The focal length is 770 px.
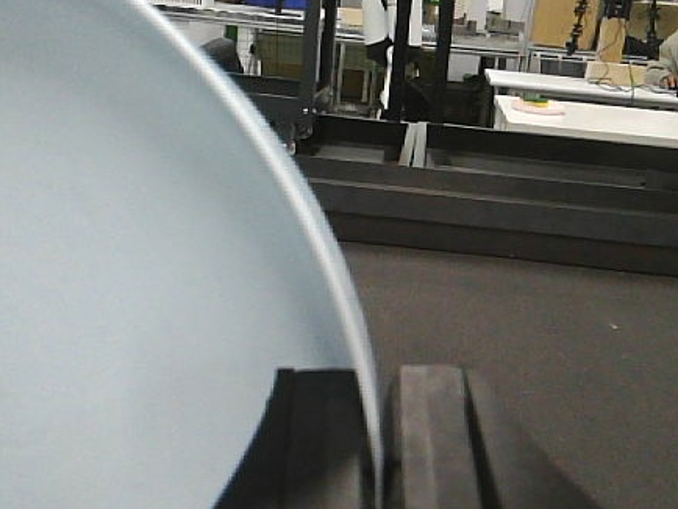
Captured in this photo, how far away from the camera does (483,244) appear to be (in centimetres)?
108.7

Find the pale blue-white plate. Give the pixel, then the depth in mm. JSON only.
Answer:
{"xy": [75, 298], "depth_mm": 149}

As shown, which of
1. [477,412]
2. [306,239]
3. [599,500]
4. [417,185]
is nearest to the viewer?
[477,412]

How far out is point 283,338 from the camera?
0.137m

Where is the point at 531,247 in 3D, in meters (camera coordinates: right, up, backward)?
(0.271, 0.010, -1.076)

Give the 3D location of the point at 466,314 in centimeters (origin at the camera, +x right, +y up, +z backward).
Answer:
(14.7, -7.0, -89.4)

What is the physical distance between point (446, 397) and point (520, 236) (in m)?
1.005

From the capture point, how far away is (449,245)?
43.24 inches

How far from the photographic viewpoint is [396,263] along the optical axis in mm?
1059

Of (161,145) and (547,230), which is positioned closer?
(161,145)

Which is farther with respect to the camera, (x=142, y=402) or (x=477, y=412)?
(x=142, y=402)

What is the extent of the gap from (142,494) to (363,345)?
6.6 cm

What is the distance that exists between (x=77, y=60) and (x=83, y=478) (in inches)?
3.04

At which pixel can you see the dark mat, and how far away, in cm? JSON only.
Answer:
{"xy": [624, 361], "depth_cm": 80.1}

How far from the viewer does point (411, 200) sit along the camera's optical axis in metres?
1.074

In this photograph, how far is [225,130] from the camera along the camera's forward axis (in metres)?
0.121

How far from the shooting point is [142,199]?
143mm

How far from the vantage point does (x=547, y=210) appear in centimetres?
105.2

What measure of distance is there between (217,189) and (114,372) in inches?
1.64
